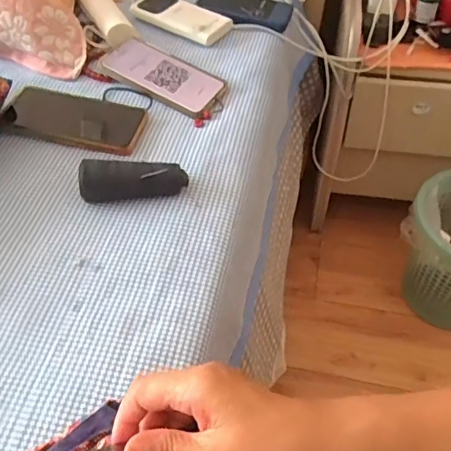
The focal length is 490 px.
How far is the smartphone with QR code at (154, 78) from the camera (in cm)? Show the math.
Edge pixels: (112, 51), (214, 102)
Real size ≈ 15.2 cm
Apparent size = √((214 − 112)² + (102 − 51)²) = 114 px
Distance = focal length × real size ÷ apparent size = 490 × 15.2 ÷ 114 = 65.3 cm
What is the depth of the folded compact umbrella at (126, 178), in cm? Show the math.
Edge pixels: (78, 181), (188, 181)
Real size ≈ 11.6 cm
Apparent size = 188 − 78 = 110 px
Distance = focal length × real size ÷ apparent size = 490 × 11.6 ÷ 110 = 51.7 cm
